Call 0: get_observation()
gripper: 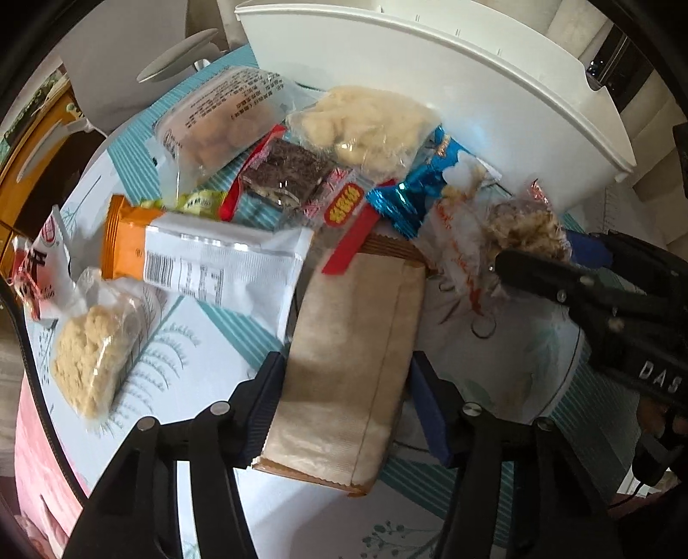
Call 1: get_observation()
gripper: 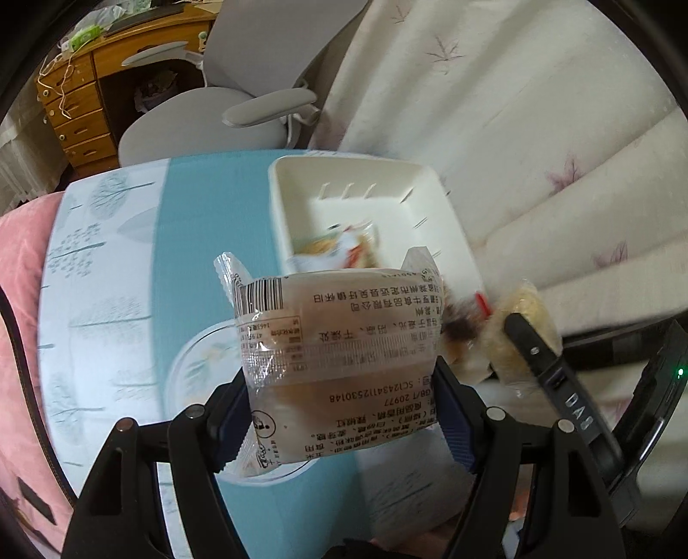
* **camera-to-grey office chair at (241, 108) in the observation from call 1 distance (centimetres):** 36.3
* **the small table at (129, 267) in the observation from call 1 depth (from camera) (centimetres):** 26.7
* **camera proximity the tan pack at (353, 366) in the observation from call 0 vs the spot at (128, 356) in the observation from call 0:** tan pack at (353, 366) in the observation from call 0
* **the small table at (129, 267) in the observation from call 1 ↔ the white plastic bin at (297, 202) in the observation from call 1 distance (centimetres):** 25.6
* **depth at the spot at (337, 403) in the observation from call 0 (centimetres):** 10.4
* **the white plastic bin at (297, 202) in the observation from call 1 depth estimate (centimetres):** 36.3
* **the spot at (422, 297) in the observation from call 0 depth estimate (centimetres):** 11.6
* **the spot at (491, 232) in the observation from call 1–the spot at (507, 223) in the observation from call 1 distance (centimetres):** 2.9
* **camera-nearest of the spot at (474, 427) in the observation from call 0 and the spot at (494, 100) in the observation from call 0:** spot at (474, 427) in the observation from call 0
